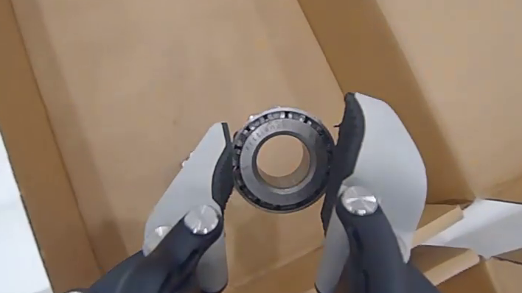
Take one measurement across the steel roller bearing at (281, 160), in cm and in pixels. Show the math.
True size ~ 3.7 cm
Edges: (276, 212), (287, 108)
Apparent size = sqrt((287 - 276)**2 + (212 - 108)**2) = 105 px
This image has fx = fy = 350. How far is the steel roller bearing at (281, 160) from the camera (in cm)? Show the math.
Distance = focal length * true size / apparent size = 350 * 3.7 / 105 = 12.3 cm
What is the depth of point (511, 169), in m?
0.191
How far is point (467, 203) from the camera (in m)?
0.195
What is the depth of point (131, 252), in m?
0.217
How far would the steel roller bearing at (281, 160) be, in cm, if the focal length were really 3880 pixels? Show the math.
Distance = focal length * true size / apparent size = 3880 * 3.7 / 105 = 136.7 cm
